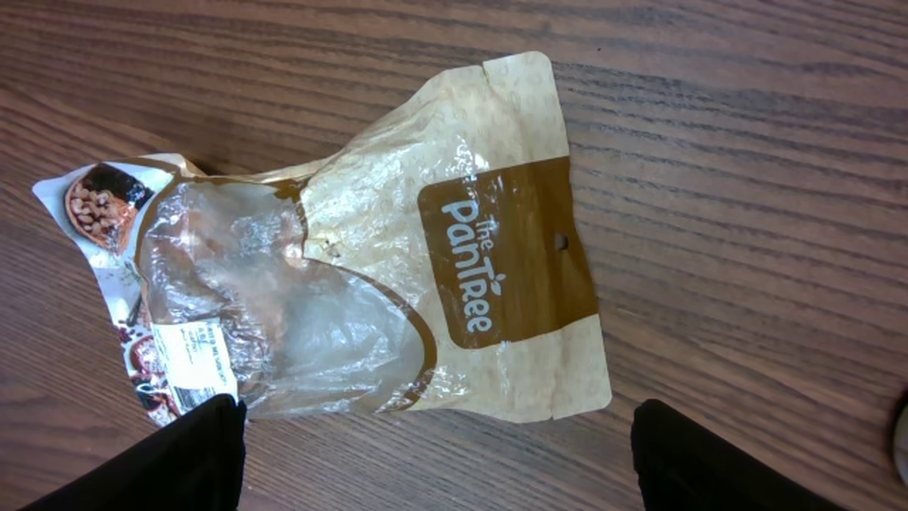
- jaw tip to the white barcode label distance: 15.7 centimeters
